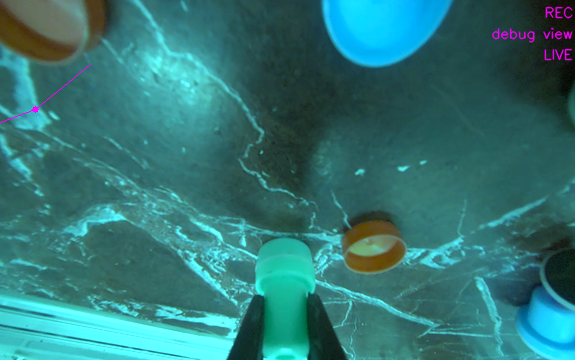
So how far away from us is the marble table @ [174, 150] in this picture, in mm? 77
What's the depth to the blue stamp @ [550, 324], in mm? 127
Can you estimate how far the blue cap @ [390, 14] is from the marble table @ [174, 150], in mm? 72
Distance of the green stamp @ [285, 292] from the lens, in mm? 88
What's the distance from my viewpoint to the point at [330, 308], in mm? 148
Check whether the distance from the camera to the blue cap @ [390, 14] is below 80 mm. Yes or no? yes
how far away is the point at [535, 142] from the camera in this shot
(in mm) 78
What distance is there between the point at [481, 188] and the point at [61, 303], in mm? 229
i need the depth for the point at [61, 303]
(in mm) 140
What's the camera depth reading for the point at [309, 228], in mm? 102
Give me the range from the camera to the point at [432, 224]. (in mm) 102
